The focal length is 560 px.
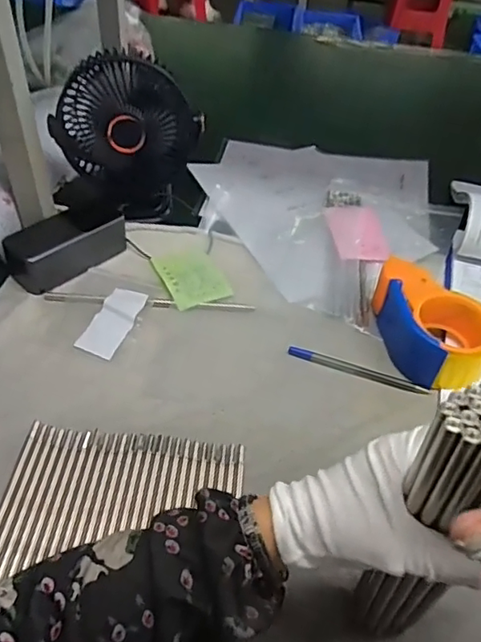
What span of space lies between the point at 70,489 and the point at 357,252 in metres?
0.432

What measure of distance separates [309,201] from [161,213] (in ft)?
0.661

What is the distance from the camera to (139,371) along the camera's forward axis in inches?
21.49

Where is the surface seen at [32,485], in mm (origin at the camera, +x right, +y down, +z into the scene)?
(-172, 136, 449)

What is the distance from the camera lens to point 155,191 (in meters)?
0.738

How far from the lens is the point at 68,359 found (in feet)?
1.792

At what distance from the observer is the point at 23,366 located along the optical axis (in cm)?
53.6

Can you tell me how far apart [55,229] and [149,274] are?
0.116 m

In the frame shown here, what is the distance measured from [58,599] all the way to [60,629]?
1.4cm

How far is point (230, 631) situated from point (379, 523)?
3.64 inches

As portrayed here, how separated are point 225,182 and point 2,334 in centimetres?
37.7

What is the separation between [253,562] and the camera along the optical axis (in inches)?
11.01

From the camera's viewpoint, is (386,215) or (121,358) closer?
(121,358)

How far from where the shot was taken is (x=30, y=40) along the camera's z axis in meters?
0.945

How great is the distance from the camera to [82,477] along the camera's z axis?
18.07 inches

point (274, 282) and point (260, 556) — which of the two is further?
point (274, 282)

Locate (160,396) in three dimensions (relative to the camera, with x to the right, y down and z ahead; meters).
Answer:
(-0.076, 0.072, 0.528)

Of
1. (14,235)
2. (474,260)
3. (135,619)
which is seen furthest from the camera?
(474,260)

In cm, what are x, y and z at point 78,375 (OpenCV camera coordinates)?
(-15.5, 5.2, 53.1)

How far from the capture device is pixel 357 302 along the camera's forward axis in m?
0.636

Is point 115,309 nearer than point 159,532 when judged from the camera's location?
No

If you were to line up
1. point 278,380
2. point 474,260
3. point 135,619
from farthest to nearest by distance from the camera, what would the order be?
point 474,260 > point 278,380 > point 135,619

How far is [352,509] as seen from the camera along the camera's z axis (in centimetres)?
27.2
